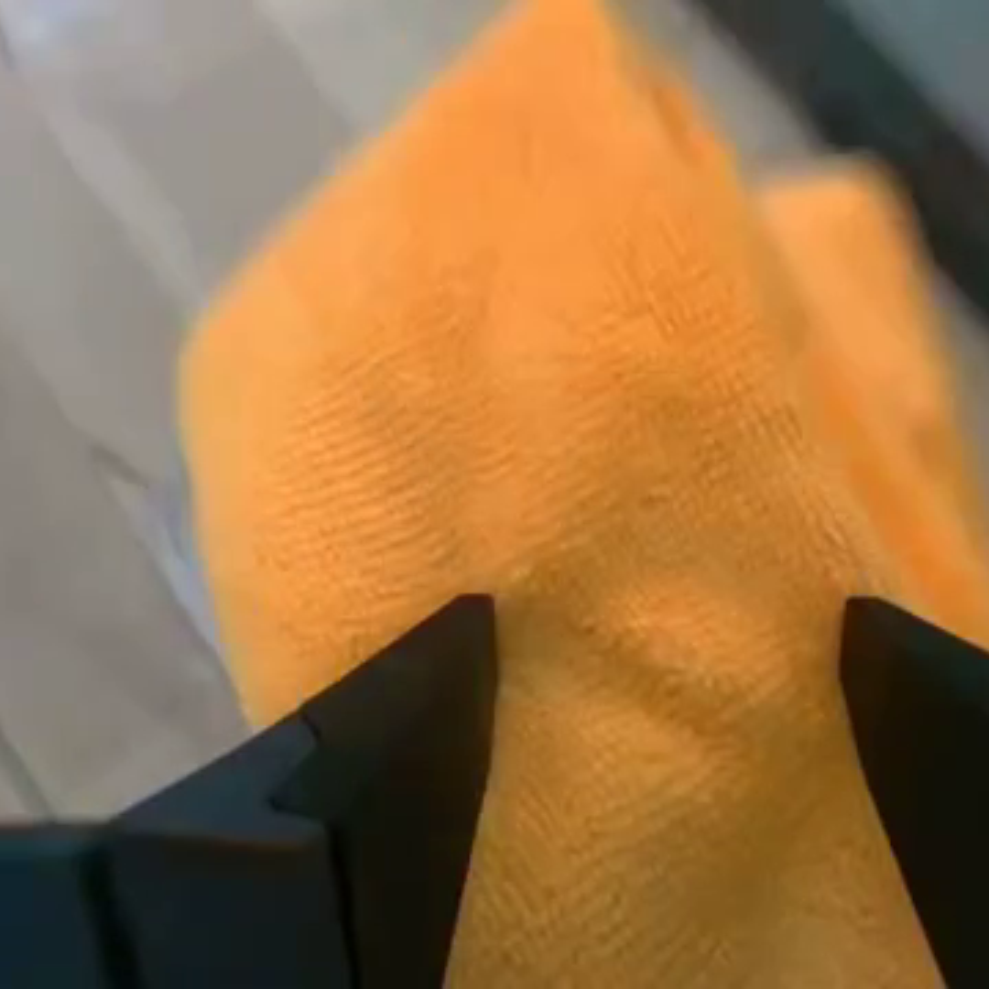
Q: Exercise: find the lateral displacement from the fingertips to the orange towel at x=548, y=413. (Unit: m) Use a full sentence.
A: The left/right gap between the gripper fingers and the orange towel at x=548, y=413 measures 0.018 m left.
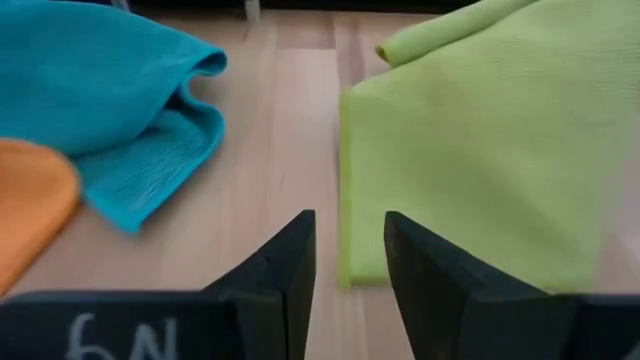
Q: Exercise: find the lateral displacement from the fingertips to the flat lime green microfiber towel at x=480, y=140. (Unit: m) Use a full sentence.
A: The left/right gap between the gripper fingers and the flat lime green microfiber towel at x=480, y=140 measures 0.073 m right.
